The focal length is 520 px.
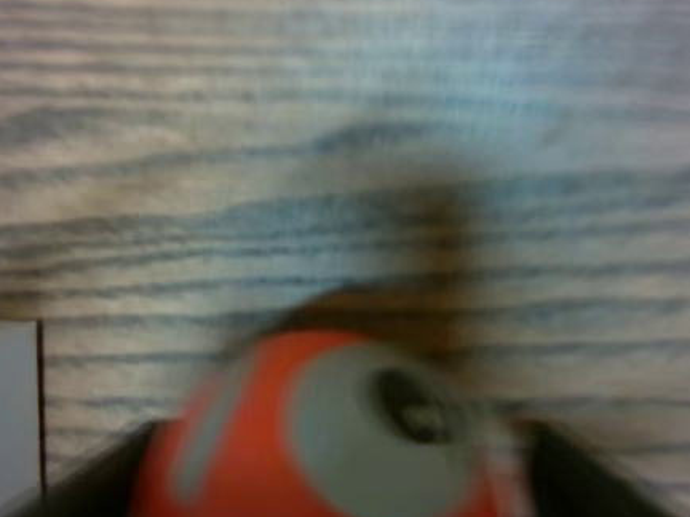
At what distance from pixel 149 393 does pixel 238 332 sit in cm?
2.6

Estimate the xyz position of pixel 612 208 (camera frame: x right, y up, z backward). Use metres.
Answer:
(0.053, 0.010, -0.103)

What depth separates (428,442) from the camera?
0.078 metres

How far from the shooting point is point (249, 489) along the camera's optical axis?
7.0cm

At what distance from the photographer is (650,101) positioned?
10.0 centimetres

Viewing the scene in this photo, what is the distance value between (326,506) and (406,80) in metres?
0.080

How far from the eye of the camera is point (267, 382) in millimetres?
81

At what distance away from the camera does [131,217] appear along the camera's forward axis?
11.4 centimetres

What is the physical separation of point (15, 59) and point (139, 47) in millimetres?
30

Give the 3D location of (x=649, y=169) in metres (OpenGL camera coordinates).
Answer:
(0.060, 0.017, -0.102)

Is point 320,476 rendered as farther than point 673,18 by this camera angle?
No

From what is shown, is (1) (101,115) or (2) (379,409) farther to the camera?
(1) (101,115)

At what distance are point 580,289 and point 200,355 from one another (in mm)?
82

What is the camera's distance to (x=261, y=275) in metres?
0.112

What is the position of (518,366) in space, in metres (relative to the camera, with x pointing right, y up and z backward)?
(0.036, -0.022, -0.108)

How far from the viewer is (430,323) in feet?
0.358

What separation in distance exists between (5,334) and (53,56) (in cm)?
6.2

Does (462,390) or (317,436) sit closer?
(317,436)

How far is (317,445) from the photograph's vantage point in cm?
7.3

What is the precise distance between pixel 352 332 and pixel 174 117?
0.060m

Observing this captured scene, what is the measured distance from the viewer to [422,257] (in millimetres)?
108
